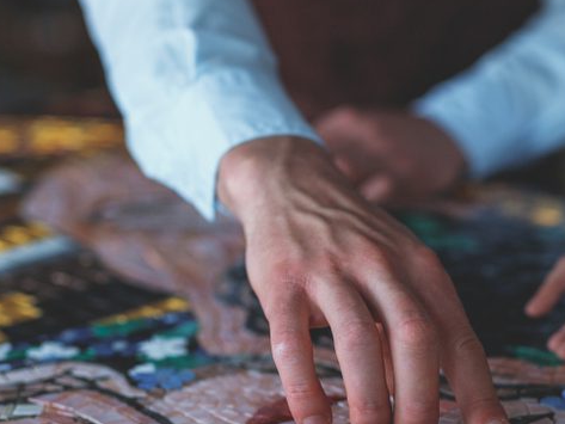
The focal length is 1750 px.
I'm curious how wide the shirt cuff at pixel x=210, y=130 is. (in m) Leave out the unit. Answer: 0.095
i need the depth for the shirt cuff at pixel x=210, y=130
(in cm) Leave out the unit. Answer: 101.0
